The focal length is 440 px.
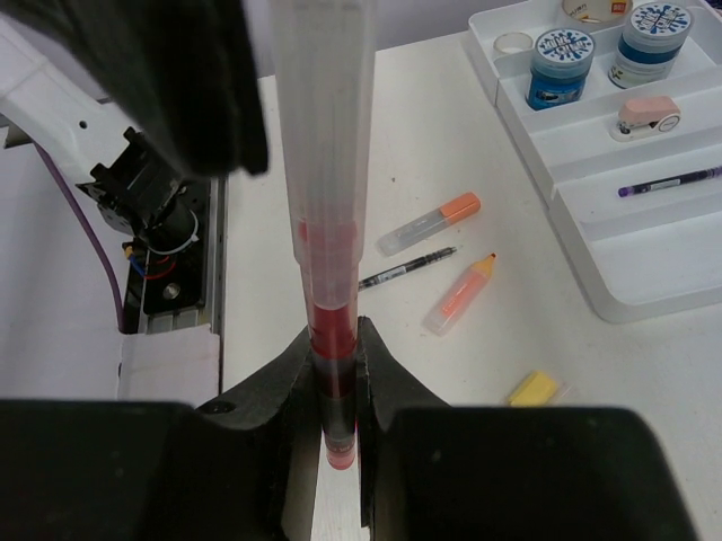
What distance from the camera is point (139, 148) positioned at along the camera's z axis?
412 millimetres

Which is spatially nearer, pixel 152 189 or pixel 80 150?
pixel 80 150

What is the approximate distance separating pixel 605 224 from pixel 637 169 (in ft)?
0.348

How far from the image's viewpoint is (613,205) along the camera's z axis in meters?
0.458

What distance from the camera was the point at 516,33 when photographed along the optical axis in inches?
23.28

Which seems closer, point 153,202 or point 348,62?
point 348,62

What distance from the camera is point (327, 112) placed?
0.159ft

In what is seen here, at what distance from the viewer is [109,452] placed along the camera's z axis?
0.105 feet

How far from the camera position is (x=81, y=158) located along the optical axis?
37.8 cm

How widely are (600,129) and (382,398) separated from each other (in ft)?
1.783

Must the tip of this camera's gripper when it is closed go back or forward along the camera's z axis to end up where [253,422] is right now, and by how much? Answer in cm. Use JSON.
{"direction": "back", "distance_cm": 8.5}

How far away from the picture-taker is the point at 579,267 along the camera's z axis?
42.4cm

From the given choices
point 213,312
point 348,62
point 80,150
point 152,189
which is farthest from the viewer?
point 213,312

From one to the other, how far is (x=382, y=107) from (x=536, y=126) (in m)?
0.198

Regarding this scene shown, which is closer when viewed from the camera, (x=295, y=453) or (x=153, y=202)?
(x=295, y=453)

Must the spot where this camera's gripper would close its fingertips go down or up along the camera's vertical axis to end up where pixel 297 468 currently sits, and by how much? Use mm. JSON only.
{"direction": "down", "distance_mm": 17}

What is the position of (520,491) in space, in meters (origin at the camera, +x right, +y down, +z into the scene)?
(0.011, 0.015, 0.031)

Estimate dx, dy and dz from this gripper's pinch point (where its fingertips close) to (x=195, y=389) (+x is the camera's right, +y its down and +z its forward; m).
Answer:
(-0.159, 0.096, 0.289)

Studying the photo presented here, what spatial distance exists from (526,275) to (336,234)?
41.4 centimetres

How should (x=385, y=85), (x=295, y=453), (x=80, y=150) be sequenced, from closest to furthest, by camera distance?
(x=295, y=453) → (x=80, y=150) → (x=385, y=85)

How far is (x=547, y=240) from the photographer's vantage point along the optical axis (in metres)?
0.454

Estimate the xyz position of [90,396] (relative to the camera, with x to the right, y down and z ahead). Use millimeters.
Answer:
(-284, 125, 459)

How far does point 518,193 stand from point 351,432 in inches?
16.99

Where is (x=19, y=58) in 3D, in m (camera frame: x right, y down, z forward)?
(-0.263, -0.168, 0.336)

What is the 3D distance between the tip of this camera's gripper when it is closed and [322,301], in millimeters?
74

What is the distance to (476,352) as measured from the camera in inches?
16.23

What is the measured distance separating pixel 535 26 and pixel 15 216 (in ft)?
2.514
